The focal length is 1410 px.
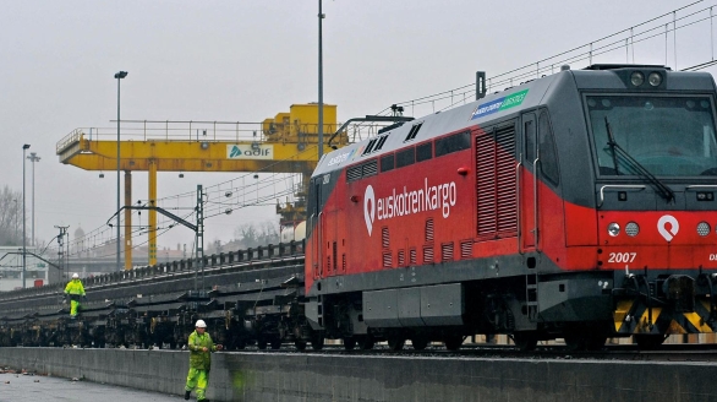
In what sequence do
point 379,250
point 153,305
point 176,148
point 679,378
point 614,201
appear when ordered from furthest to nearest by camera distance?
1. point 176,148
2. point 153,305
3. point 379,250
4. point 614,201
5. point 679,378

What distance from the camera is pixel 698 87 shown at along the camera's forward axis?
18.1 metres

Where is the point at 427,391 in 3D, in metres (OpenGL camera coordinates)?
(0.77, -2.11, -15.63)

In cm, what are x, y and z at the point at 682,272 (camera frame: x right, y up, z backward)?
(394, -87, -1722)

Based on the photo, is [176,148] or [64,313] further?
[176,148]

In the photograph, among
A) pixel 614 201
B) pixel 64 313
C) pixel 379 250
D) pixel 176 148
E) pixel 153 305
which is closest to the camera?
pixel 614 201

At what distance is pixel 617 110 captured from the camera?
17815 millimetres

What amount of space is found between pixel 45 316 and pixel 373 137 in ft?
131

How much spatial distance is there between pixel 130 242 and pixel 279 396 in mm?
56585

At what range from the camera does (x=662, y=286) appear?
56.0 feet

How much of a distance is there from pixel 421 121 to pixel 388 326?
3379 millimetres

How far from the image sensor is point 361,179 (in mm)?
24888

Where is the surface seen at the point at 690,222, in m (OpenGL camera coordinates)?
(4.07, -0.26, -17.36)

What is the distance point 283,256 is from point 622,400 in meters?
30.4

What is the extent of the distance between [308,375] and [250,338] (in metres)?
18.7

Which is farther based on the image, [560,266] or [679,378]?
[560,266]

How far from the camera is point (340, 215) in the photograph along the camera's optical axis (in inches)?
1023

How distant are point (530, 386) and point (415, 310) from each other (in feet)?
27.6

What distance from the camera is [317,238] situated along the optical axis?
2750 cm

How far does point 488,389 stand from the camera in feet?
46.8

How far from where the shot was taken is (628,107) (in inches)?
703

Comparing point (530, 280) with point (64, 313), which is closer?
point (530, 280)
